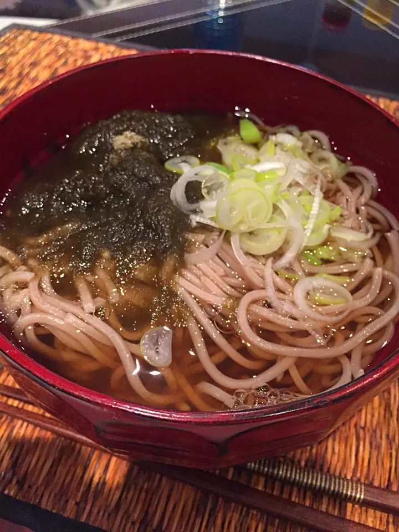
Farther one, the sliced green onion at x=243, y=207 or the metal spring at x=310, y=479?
The sliced green onion.
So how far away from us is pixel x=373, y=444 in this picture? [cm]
Approx. 23.7cm.
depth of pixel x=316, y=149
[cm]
Approx. 30.0cm.
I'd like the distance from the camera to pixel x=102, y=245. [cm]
Approx. 25.9cm.
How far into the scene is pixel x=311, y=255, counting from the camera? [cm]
Approx. 26.4cm.
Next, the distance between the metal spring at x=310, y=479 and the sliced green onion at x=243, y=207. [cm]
Approx. 10.2cm.
